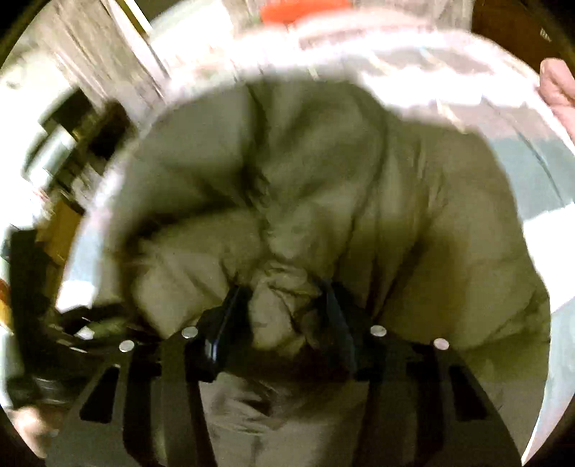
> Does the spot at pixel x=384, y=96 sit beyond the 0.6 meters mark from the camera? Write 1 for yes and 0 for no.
0
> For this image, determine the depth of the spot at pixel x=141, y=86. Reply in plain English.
The estimated depth of the spot at pixel x=141, y=86 from the camera is 0.959 meters.
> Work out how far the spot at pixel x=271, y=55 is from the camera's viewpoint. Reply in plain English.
The depth of the spot at pixel x=271, y=55 is 0.684 meters.
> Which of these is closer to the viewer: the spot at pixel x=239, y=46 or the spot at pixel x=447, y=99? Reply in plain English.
Comparing the spot at pixel x=239, y=46 with the spot at pixel x=447, y=99, the nearer to the camera is the spot at pixel x=447, y=99.
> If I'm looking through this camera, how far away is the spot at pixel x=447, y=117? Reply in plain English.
Relative to the camera, the spot at pixel x=447, y=117 sits at a depth of 0.278 meters.
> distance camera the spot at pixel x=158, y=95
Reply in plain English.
The distance from the camera to the spot at pixel x=158, y=95 is 1.098 meters.
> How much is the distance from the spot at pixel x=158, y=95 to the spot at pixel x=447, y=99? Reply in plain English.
A straight line from the spot at pixel x=158, y=95 to the spot at pixel x=447, y=99 would be 1.594 meters long.
